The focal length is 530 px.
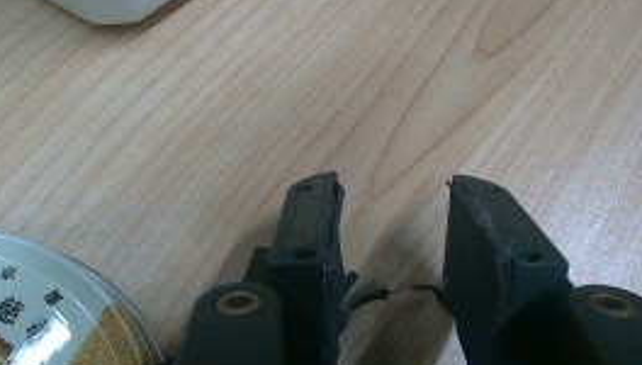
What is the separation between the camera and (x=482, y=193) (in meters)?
0.087

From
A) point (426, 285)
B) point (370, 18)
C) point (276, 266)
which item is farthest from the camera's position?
point (370, 18)

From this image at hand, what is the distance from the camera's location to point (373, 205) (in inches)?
4.56

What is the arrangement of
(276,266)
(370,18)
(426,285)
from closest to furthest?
(276,266)
(426,285)
(370,18)

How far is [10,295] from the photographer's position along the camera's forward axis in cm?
8.1

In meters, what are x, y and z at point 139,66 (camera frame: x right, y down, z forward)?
(-0.043, -0.027, 0.128)

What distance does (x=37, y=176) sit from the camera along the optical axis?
0.378 ft

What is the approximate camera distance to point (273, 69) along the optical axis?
13.0cm

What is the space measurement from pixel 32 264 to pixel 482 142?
0.095 meters

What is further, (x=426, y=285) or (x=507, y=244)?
(x=426, y=285)

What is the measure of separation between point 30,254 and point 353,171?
6.5 centimetres

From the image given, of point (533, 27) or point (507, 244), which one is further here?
point (533, 27)

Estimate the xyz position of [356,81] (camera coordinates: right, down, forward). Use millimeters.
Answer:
(9, -24, 130)

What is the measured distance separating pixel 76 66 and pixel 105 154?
0.082ft

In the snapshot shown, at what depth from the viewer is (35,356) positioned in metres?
0.078

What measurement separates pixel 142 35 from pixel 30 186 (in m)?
0.045

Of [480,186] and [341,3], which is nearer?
[480,186]

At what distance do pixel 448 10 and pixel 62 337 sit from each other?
11.8 centimetres

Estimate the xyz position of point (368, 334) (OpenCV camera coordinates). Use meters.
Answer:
(0.010, 0.030, 0.104)

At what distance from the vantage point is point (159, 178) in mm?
116

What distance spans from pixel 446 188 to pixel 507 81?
0.035m

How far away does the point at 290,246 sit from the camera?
74 millimetres

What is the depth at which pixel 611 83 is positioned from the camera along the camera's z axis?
0.439 ft
